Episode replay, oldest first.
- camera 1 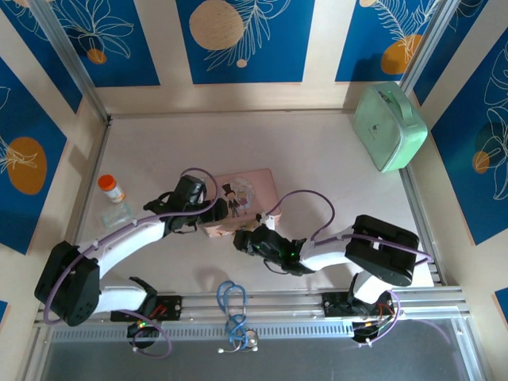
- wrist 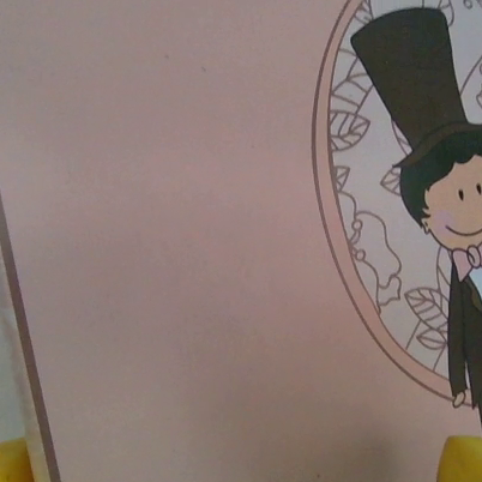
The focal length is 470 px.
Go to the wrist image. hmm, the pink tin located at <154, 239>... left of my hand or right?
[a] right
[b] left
b
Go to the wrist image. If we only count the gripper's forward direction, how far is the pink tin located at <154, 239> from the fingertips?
0.7 cm
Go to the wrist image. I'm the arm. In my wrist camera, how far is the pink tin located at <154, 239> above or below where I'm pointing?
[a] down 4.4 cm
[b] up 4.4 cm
b
